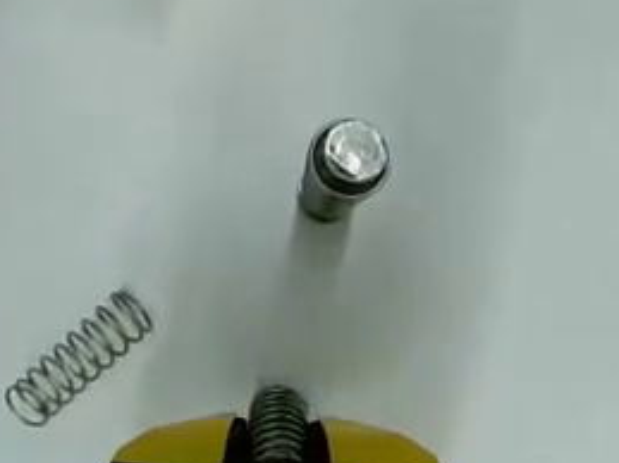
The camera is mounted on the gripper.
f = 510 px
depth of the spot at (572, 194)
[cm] 15.1
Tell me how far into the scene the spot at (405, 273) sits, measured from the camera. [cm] 14.6
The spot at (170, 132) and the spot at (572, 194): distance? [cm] 12.9
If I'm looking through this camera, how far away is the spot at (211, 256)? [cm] 14.3
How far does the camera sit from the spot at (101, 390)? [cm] 13.8
